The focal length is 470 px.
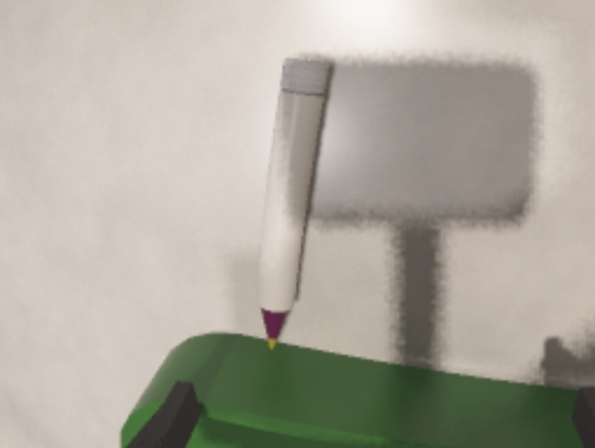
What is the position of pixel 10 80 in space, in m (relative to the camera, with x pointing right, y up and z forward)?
(-0.111, 0.055, 0.154)

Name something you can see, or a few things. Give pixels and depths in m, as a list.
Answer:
- marker (288, 187): 0.135 m

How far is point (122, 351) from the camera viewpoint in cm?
18.4

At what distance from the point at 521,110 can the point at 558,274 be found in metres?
0.057

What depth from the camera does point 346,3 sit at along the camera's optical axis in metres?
0.126

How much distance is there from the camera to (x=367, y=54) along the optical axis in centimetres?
13.0

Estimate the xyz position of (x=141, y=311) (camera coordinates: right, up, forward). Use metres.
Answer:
(-0.061, -0.032, 0.175)

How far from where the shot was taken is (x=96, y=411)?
0.658 feet

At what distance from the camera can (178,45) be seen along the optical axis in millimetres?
139

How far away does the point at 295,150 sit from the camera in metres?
0.131

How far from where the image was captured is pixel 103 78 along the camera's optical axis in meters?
0.147

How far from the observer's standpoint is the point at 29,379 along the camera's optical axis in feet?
0.668
